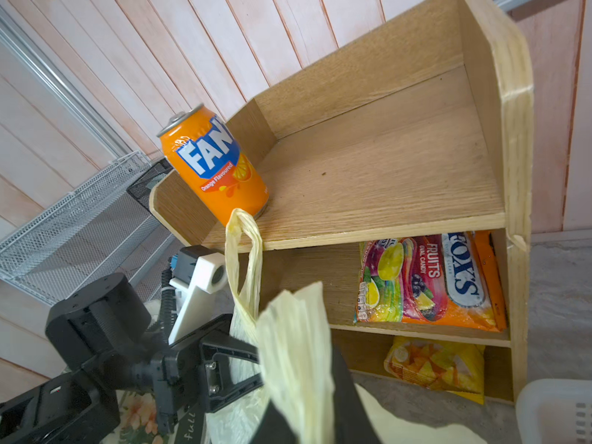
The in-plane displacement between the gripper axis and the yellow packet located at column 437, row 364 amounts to 7 in to the right and 9 in down.
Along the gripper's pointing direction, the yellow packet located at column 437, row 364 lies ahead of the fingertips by 6 in.
